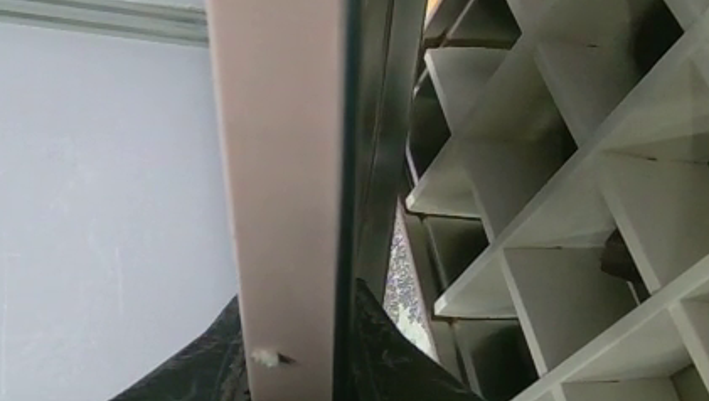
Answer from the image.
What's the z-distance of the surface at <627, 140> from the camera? The range from the camera to the surface at <627, 140> is 19.2 cm.
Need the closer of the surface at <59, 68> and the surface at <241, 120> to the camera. Of the surface at <59, 68> and the surface at <241, 120>, nearest the camera position is the surface at <241, 120>.
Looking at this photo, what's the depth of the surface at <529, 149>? In camera coordinates, the surface at <529, 149> has a depth of 25.7 cm.
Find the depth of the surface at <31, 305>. Measured from the camera, the surface at <31, 305> is 63.9 cm away.
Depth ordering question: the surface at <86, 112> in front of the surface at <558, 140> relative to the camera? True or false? False
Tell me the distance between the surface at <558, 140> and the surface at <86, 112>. distance from the surface at <558, 140> to the surface at <86, 112> is roughly 63.4 cm
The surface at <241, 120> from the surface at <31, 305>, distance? A string stretched from the surface at <241, 120> to the surface at <31, 305> would measure 64.7 cm.
